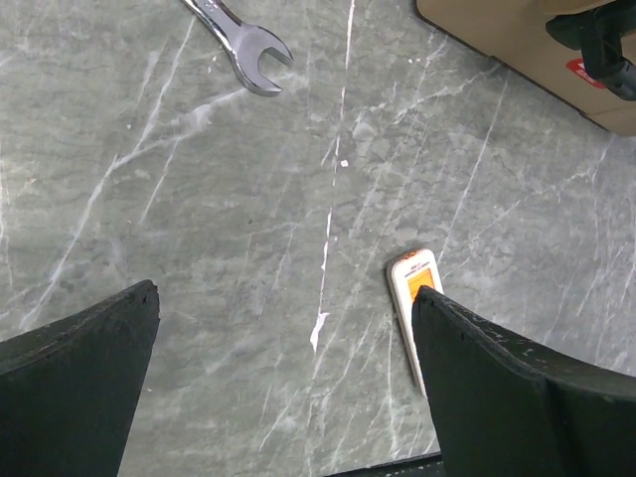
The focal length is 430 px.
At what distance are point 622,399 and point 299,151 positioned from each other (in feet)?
0.948

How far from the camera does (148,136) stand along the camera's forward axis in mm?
264

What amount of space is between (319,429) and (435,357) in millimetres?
251

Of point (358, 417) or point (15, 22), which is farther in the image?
point (358, 417)

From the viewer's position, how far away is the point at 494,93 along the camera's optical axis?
1.495 ft

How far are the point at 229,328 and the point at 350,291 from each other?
4.24 inches

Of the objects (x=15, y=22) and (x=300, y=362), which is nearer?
(x=15, y=22)

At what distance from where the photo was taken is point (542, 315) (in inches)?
20.38

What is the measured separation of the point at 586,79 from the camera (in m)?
0.448

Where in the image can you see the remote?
[420,283]

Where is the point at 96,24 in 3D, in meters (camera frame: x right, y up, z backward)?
(-0.130, 0.126, -0.246)

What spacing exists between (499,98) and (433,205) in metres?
0.153

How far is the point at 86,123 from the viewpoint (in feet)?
0.803

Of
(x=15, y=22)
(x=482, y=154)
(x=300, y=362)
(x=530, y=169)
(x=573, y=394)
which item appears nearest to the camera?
(x=573, y=394)

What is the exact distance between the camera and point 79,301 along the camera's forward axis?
0.804 ft

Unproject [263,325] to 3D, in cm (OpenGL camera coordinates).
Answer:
(-4.0, -6.4, -31.3)

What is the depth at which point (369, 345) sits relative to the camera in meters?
0.369

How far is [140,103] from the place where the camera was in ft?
0.856
